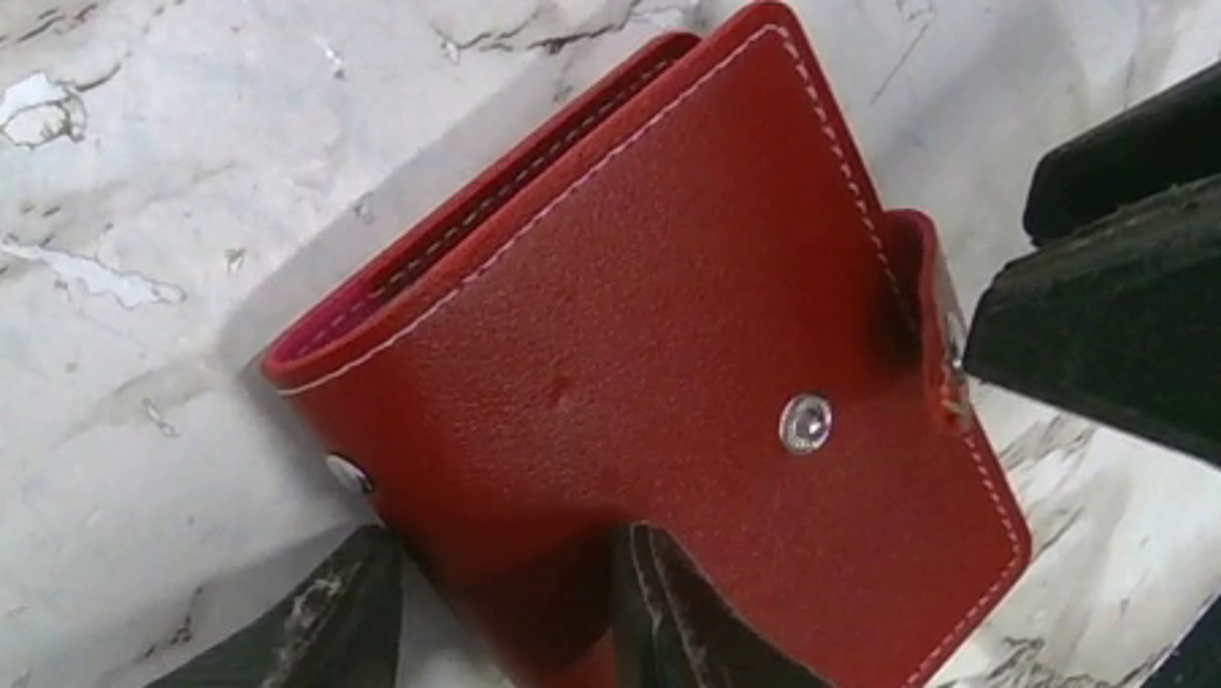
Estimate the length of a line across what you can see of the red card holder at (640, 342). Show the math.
True span: about 8.4 cm
Opposite edges: (467, 620), (939, 247)
Apparent span = sqrt((939 - 467)^2 + (620 - 247)^2) = 602 px
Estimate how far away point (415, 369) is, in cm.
13.5
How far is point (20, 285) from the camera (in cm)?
12.4
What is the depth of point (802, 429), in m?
0.16
